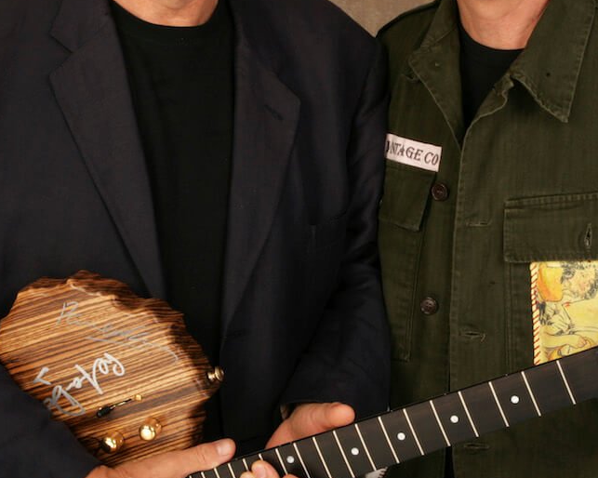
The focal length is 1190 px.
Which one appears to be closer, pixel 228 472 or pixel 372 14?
pixel 228 472

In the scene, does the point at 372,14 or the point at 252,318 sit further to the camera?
the point at 372,14

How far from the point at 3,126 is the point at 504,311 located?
0.97m

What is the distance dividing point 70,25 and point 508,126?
2.74 ft

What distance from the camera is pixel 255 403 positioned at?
2267 millimetres

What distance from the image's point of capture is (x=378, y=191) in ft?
7.87

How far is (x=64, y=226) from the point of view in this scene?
215cm

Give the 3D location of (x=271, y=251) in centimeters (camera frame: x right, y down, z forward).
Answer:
(-5, 2, 224)

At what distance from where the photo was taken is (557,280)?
7.20 ft

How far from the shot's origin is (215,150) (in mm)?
2256

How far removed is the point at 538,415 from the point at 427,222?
56cm

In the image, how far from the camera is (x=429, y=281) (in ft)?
7.57

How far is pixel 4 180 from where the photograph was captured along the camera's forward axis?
2.12 m

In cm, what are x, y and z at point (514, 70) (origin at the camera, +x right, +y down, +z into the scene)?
(40, -31, 218)

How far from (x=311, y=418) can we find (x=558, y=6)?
0.90 metres

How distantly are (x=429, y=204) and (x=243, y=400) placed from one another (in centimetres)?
52

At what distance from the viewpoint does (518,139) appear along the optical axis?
221cm

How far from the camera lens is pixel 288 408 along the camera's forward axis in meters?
2.29

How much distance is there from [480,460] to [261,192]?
65cm

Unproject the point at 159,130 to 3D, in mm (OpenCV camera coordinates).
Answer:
(-258, -202, 2226)
